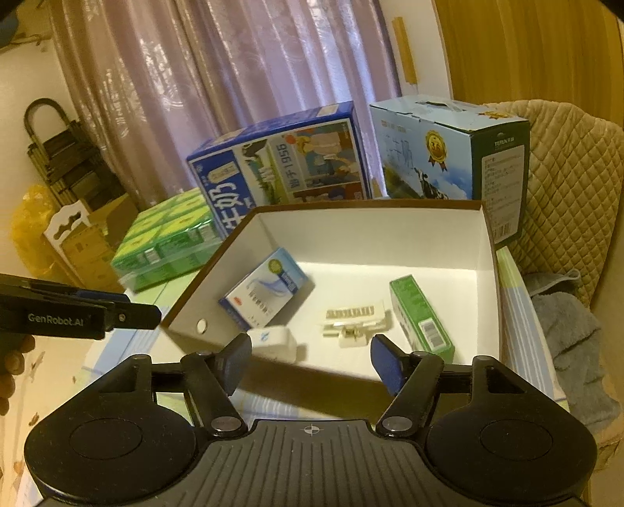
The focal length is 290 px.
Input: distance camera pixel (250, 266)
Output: Around 17.9 inches
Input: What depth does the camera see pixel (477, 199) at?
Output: Around 12.9 inches
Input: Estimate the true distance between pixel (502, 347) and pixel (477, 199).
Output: Around 8.7 inches
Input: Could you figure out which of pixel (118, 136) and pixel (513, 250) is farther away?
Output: Pixel (118, 136)
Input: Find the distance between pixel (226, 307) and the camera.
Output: Around 14.7 inches
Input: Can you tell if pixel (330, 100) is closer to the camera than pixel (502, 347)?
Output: No
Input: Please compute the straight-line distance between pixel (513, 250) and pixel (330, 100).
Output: Around 40.7 inches
